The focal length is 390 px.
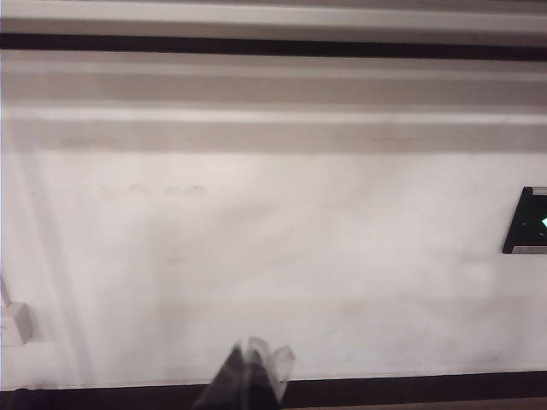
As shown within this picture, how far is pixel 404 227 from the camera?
49.5 cm

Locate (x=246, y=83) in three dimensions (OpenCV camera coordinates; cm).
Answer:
(-3.3, -12.2, 38.3)

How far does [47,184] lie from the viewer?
0.42 meters

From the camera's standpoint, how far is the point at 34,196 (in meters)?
0.43

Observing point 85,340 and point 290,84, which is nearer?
point 290,84

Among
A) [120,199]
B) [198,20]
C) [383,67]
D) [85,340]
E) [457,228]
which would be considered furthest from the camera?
[85,340]

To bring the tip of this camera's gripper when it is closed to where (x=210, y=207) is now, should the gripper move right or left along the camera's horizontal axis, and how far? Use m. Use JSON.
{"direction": "left", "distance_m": 0.063}

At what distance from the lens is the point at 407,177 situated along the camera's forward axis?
0.46 metres

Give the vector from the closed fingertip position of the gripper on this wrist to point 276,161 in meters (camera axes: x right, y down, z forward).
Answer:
(0.015, -0.135, 0.213)

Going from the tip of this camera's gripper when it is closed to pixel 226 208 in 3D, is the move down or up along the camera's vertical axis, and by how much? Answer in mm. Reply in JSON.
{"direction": "up", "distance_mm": 82}

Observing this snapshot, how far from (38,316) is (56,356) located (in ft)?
0.28

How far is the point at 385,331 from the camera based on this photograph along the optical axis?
0.60m

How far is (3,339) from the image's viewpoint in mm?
515

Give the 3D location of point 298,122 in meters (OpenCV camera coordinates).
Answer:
(0.020, -0.089, 0.408)

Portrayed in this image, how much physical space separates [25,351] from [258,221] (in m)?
0.40

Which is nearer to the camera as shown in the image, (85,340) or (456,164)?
(456,164)

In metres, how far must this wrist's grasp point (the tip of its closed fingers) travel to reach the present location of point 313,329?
0.38

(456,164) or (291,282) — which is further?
(291,282)

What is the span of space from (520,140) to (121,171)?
17.62 inches

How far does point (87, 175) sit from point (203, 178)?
12.4 centimetres

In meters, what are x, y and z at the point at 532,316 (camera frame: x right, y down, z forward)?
(0.396, 0.171, 0.606)

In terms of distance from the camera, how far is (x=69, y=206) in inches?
17.37

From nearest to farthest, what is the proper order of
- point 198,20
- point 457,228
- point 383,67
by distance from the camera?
1. point 198,20
2. point 383,67
3. point 457,228

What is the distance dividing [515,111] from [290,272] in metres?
0.32

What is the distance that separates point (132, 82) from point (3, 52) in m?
0.11

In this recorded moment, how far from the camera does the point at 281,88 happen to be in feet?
1.27

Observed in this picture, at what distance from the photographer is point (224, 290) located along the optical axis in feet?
1.72
